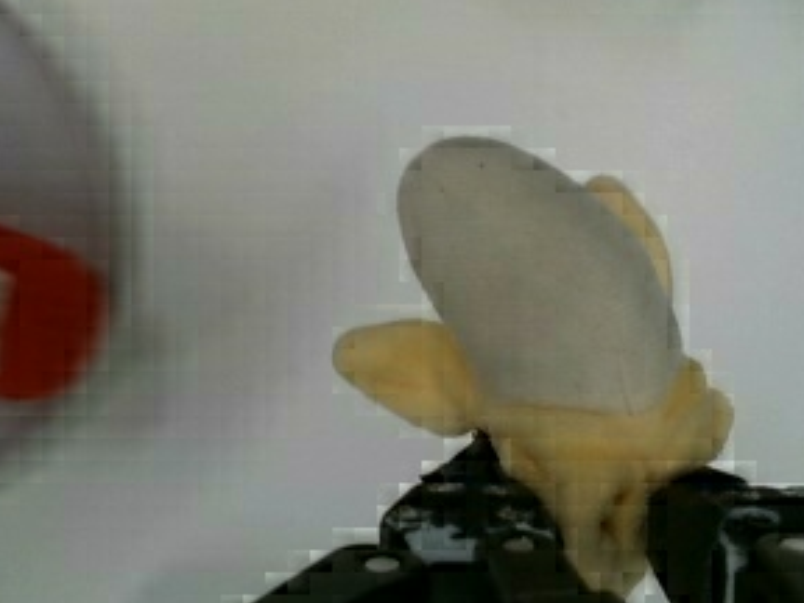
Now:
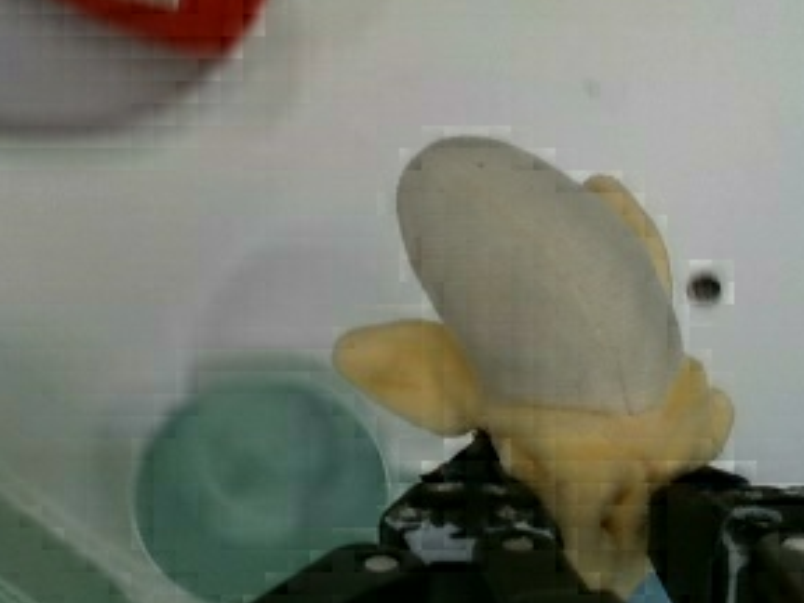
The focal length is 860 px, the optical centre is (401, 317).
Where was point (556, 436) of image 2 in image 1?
moved
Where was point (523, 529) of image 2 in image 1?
on the gripper
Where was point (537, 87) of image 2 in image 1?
out of view
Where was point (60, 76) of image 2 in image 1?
out of view
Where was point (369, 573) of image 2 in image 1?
on the gripper
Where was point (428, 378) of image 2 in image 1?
moved
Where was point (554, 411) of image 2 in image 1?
moved
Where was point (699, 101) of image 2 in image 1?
out of view
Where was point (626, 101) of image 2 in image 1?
out of view
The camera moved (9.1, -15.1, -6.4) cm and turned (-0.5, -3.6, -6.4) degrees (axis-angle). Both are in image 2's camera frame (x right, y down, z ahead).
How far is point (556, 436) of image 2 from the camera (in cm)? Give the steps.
Match in image 1: it moved, so can't triangulate
Estimated depth ~ 16.0 cm
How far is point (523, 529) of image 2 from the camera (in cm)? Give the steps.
Match in image 1: it moves with the camera, so can't triangulate
Estimated depth ~ 12.1 cm
